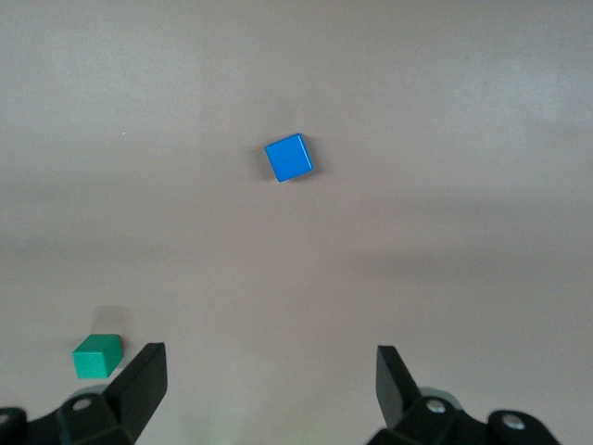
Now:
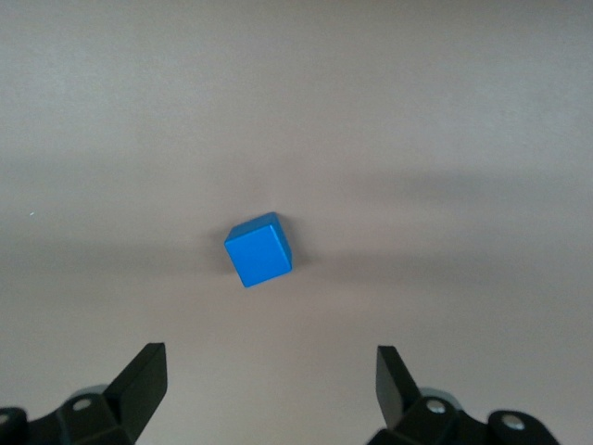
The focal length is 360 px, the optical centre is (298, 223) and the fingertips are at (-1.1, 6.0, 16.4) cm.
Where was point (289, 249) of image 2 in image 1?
[310, 158]
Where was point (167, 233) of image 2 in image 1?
[220, 147]
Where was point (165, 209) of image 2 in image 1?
[219, 130]
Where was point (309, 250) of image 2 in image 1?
[325, 165]
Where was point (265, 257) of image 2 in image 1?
[293, 158]
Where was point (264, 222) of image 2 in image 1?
[293, 135]
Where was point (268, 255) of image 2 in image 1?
[295, 157]
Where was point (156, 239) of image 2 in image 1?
[212, 152]
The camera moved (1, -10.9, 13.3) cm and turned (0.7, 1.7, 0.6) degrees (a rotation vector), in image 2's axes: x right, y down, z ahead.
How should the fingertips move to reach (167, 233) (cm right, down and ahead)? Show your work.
Match in image 1: (220, 147)
Lens distortion: small
Without the rotation = (220, 147) rotated by (-0.7, -1.7, -0.6) degrees = (208, 152)
Shift in y = 152 - 233 = -81 px
Pixels from centre = 152 - 223 = -71 px
Depth = (focal length * move down - pixels from centre * move ahead) / shift = (360 * (-10.9) - (-71) * 13.3) / (-81) = (-3924 - (-944.3)) / (-81) = -2979.7 / (-81) = 36.8 cm
Right of the camera ≈ -13.5 cm
Down from the camera ≈ 0.9 cm
From the fingertips = (right, down, depth) - fingertips = (-13.5, 0.9, 36.8) - (-1.1, 6.0, 16.4) = (-12.4, -5.1, 20.4) cm
Between the fingers? no
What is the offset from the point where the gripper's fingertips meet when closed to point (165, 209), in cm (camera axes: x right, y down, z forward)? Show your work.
Match in image 1: (219, 130)
Lens distortion: small
Without the rotation = (219, 130) rotated by (-0.7, -1.7, -0.6) degrees = (207, 135)
Shift in y = 135 - 209 = -74 px
Pixels from centre = 135 - 223 = -88 px
Depth = (focal length * move down - pixels from centre * move ahead) / shift = (360 * (-10.9) - (-88) * 13.3) / (-74) = (-3924 - (-1170.4)) / (-74) = -2753.6 / (-74) = 37.2 cm
Right of the camera ≈ -13.9 cm
Down from the camera ≈ -1.5 cm
From the fingertips = (right, down, depth) - fingertips = (-13.9, -1.5, 37.2) - (-1.1, 6.0, 16.4) = (-12.8, -7.5, 20.8) cm
Between the fingers? no
